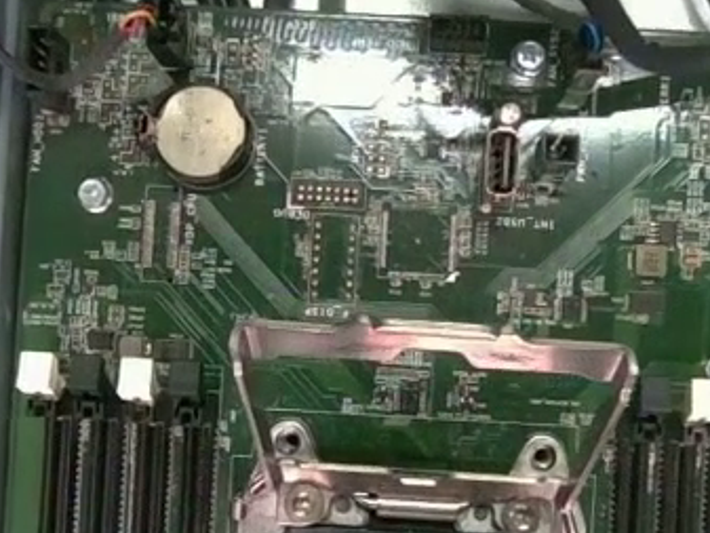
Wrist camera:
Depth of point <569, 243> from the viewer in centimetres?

~18.5cm

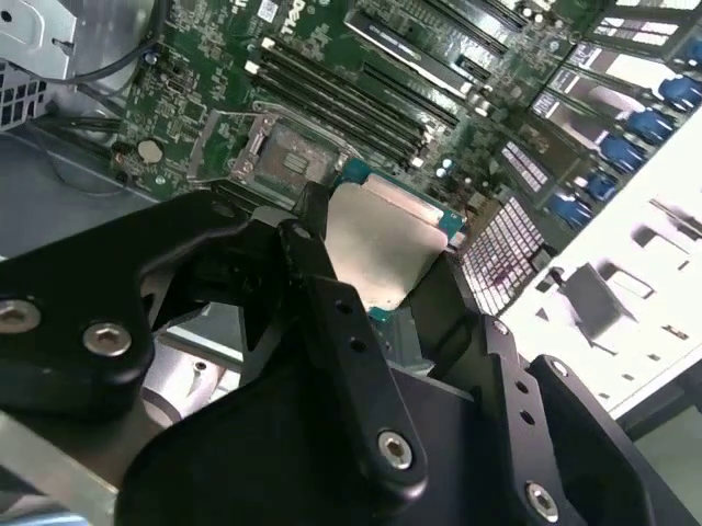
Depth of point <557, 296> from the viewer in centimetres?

~46.7cm

